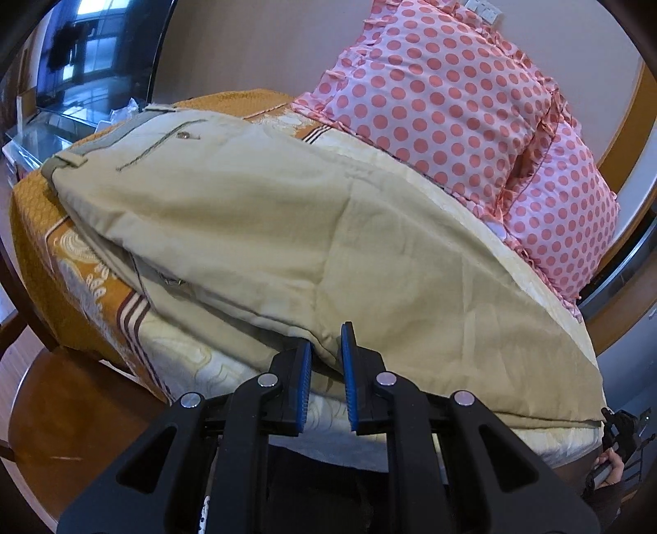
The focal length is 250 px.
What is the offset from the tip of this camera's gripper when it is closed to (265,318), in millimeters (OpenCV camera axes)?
(-28, -11, -16)

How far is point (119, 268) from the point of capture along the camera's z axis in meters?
0.112

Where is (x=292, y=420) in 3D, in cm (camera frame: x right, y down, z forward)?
(-1.0, 4.3, 6.1)

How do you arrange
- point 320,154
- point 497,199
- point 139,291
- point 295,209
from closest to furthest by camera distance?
1. point 139,291
2. point 295,209
3. point 320,154
4. point 497,199

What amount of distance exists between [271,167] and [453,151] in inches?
15.73

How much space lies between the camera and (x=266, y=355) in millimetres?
117

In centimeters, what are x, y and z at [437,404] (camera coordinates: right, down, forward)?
(3.5, 4.4, 6.7)

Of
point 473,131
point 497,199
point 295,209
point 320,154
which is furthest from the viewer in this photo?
point 497,199

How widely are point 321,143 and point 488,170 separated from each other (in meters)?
0.361

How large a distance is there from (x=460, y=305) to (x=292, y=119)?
1.302ft

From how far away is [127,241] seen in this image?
0.355ft

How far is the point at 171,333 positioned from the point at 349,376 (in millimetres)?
93

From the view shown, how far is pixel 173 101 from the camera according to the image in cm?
59.9

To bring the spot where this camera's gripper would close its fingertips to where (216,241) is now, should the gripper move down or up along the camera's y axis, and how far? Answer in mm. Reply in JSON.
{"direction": "up", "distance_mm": 50}

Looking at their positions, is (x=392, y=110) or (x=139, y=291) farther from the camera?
(x=392, y=110)

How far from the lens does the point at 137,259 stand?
117 mm

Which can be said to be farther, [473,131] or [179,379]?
[473,131]

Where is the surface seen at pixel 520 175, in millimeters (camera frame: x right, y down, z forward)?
(513, -243, 491)

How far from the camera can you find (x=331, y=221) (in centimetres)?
19.9

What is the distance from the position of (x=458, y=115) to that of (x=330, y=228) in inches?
16.65

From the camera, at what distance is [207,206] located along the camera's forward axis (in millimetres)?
144

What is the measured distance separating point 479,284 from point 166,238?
27.3 cm

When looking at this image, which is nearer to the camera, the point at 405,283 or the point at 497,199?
the point at 405,283

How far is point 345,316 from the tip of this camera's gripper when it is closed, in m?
0.028

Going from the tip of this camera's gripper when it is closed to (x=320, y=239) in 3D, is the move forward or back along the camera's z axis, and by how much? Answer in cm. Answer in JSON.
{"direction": "forward", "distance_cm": 5.4}

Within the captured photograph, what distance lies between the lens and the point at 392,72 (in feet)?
1.231

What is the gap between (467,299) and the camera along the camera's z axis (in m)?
0.218
